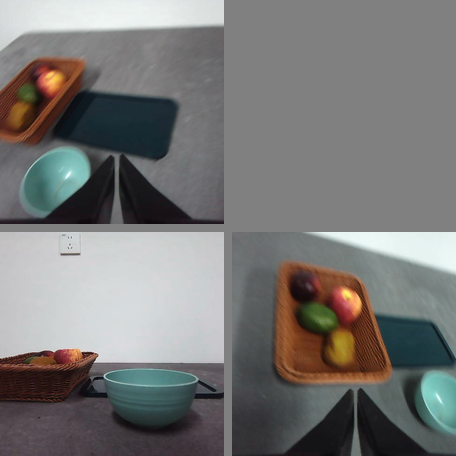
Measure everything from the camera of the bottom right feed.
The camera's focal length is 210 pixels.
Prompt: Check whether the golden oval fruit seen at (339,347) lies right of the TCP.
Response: No

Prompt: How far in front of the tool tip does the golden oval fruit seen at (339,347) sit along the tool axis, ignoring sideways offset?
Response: 237 millimeters

